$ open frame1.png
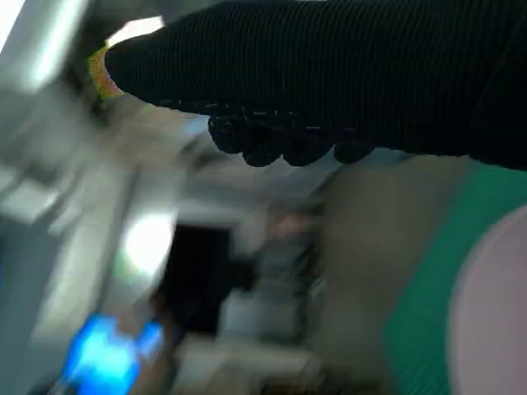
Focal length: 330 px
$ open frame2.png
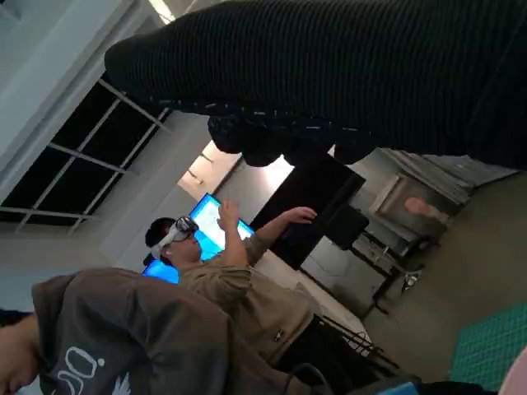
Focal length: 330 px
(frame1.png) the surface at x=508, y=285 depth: 233 mm
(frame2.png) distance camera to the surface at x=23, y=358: 572 mm
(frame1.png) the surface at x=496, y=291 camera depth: 236 mm
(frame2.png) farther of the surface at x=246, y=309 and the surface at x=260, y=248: The surface at x=260, y=248
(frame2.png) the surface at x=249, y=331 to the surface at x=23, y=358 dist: 581 mm
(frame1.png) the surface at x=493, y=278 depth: 235 mm
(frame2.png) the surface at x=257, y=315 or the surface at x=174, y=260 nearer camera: The surface at x=257, y=315
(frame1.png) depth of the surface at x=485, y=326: 237 mm
